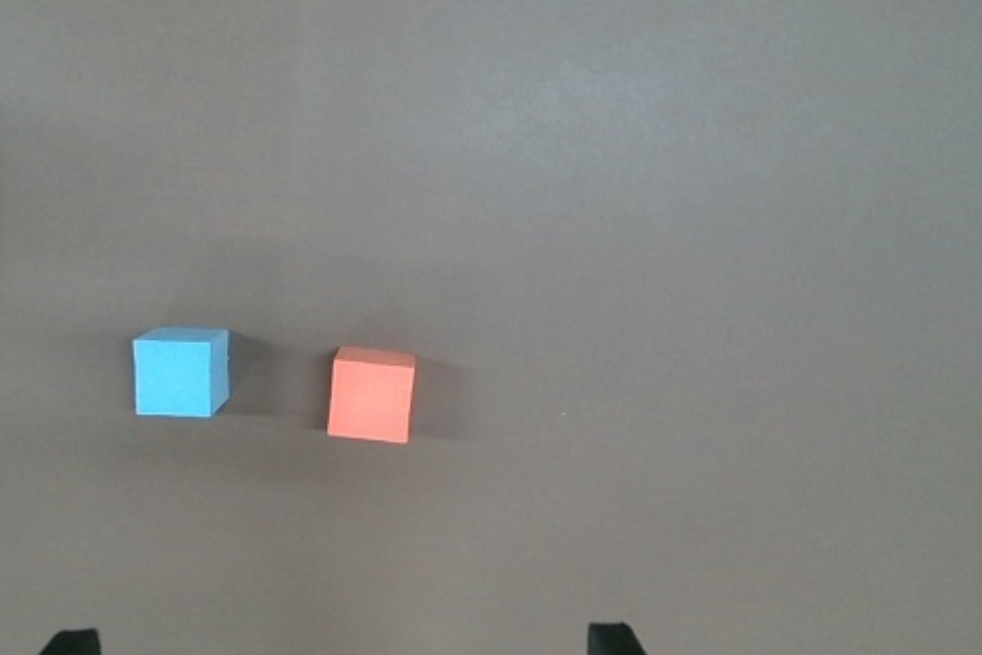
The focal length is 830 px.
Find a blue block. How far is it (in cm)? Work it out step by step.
Location: (179, 360)
Edges: (181, 328), (181, 415)
Size in the image = 415 - 328 = 87 px
Real size: about 6.7 cm
Depth = focal length * real size / size in the image = 830 * 6.7 / 87 = 63.9 cm
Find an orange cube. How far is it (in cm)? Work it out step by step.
Location: (375, 379)
Edges: (333, 391), (411, 398)
Size in the image = sqrt((411 - 333)^2 + (398 - 391)^2) = 78 px
Real size: about 6.0 cm
Depth = focal length * real size / size in the image = 830 * 6.0 / 78 = 63.8 cm
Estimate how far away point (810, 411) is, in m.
0.678
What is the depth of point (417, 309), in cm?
67.3
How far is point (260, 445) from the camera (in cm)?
69.7
